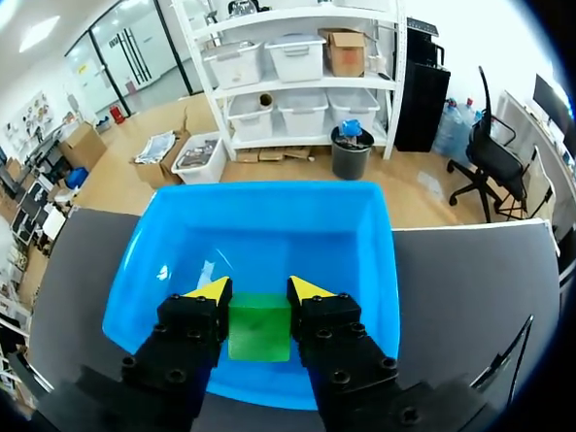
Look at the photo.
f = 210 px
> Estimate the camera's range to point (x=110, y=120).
2.516m
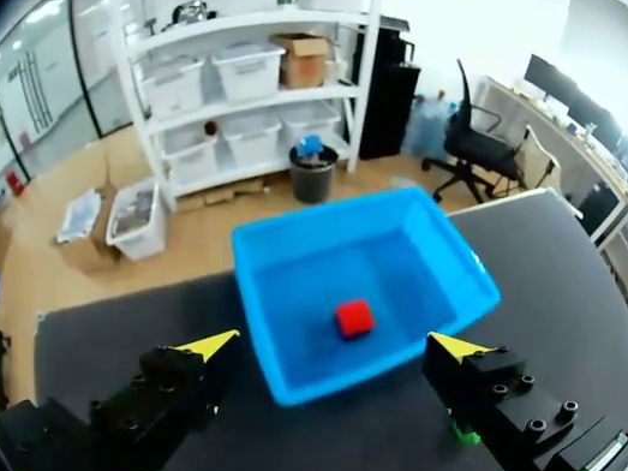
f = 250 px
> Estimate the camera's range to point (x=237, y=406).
0.197m
